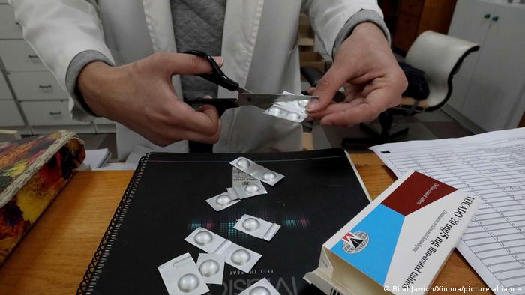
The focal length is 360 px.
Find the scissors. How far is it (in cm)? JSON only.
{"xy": [235, 86], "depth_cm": 37.5}
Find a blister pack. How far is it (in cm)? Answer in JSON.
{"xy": [224, 248], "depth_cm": 28.7}
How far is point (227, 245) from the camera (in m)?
0.290
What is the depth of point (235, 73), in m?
0.489
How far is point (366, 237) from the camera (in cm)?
26.6
